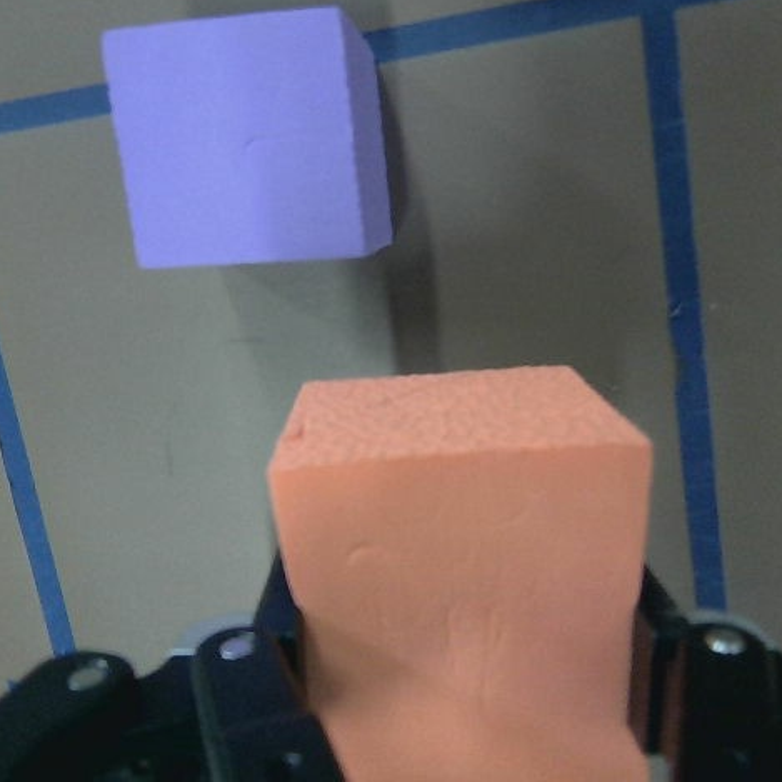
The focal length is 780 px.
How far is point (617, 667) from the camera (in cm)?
12.6
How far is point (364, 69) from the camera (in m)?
0.215
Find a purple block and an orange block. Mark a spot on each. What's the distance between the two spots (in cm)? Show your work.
Purple block: pixel (247, 124), depth ≈ 19.3 cm
Orange block: pixel (462, 511), depth ≈ 11.8 cm
Offset across the image ≈ 9.6 cm
Depth offset = 19.3 − 11.8 = 7.5 cm
Total distance = √(offset across the image² + depth offset²) = √(9.6² + 7.5²) = 12.2 cm
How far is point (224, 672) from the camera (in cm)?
10.3
